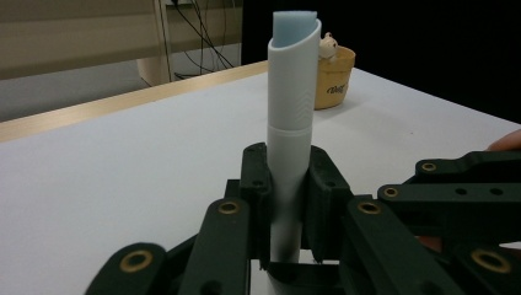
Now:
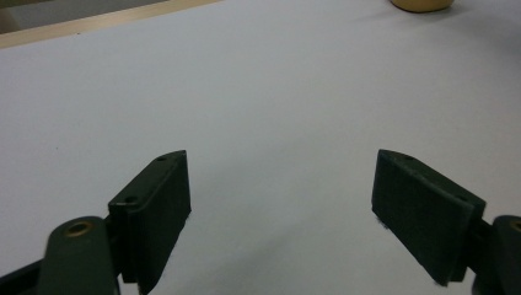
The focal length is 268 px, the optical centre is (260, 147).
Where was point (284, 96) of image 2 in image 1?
[188, 209]
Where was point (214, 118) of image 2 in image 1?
[111, 244]
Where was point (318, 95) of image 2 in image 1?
hidden
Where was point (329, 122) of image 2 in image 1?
hidden
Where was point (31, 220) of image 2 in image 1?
out of view
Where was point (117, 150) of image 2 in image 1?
out of view
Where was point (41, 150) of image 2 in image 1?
out of view
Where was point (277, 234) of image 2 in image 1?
out of view
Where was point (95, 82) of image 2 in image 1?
out of view
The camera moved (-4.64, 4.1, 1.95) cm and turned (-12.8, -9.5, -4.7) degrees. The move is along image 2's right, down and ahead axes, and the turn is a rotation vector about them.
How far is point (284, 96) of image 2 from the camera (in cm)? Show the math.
Same point in image 1: (188, 209)
Lens distortion: small
With the camera's turn undone = (188, 209) rotated by (12.8, 9.5, 4.7) degrees = (233, 143)
Disparity in x = 233 − 284 = -51 px
Pixels from centre = 233 − 260 = -27 px
Depth = (focal length × move right − pixels from centre × move ahead) ÷ disparity = (268 × (-4.64) − (-27) × 1.95) ÷ (-51) = (-1243.52 − (-52.65)) ÷ (-51) = -1190.87 ÷ (-51) = 23.4 cm
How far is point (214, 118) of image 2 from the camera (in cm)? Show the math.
Same point in image 1: (111, 244)
Lens distortion: small
With the camera's turn undone = (111, 244) rotated by (12.8, 9.5, 4.7) degrees = (166, 167)
Disparity in y = 167 − 118 = 49 px
Pixels from centre = 167 − 147 = 20 px
Depth = (focal length × move down − pixels from centre × move ahead) ÷ disparity = (268 × 4.1 − 20 × 1.95) ÷ 49 = (1098.8 − 39) ÷ 49 = 1059.8 ÷ 49 = 21.6 cm
